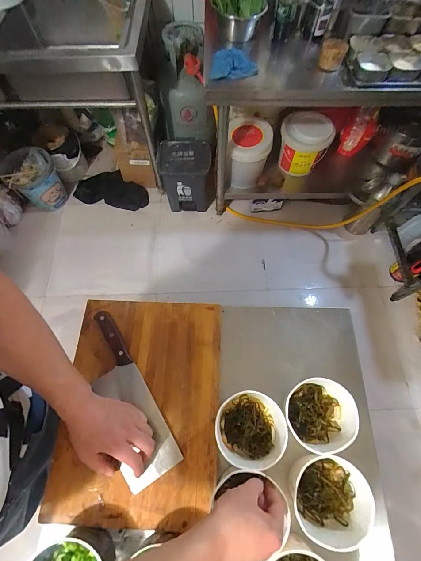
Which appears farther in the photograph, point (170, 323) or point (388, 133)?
point (388, 133)

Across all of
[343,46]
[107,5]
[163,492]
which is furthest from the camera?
[107,5]

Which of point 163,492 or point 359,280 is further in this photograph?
point 359,280

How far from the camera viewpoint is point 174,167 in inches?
54.90

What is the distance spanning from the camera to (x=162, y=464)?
500 millimetres

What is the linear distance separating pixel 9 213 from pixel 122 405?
160.1cm

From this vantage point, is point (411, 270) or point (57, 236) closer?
point (411, 270)

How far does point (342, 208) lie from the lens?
155.0 cm

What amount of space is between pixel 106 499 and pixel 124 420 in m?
0.144

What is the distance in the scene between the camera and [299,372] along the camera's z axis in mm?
585

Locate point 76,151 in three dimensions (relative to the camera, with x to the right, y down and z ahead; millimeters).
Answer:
(-832, -801, 1722)

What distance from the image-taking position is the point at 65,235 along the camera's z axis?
1.723m

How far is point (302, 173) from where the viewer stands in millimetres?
1526

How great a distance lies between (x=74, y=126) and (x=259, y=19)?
4.241 ft

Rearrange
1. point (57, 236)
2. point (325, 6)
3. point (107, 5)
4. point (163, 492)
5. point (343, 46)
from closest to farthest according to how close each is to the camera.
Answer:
point (163, 492), point (343, 46), point (325, 6), point (107, 5), point (57, 236)

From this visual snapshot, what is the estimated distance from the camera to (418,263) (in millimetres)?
1337

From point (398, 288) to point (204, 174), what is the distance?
1.168 m

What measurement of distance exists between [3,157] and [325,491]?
6.468ft

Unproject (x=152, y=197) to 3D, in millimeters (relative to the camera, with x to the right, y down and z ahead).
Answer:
(-377, -542, 1809)

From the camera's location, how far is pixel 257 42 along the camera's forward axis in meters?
1.069

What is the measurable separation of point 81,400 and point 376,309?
1.454m

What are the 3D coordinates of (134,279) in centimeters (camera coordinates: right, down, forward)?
(-44.5, -0.4, 162.6)

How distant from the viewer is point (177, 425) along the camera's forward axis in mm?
527
